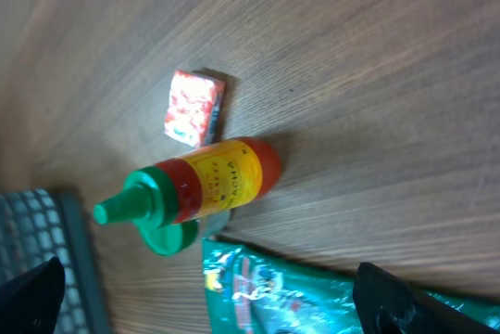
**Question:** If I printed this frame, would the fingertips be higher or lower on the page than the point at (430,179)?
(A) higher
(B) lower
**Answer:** (B)

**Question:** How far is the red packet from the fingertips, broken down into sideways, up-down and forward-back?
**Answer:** Left: 1.5 centimetres, up: 1.4 centimetres and forward: 24.4 centimetres

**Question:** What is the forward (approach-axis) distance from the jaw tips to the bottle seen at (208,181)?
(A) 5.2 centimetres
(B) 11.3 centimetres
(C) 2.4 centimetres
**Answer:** (B)

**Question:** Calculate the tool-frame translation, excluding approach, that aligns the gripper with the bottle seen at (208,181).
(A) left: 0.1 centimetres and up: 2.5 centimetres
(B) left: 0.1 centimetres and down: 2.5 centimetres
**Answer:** (B)

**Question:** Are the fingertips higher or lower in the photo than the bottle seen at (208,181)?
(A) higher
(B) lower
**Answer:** (B)

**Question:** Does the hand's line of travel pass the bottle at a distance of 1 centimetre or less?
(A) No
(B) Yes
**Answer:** (A)

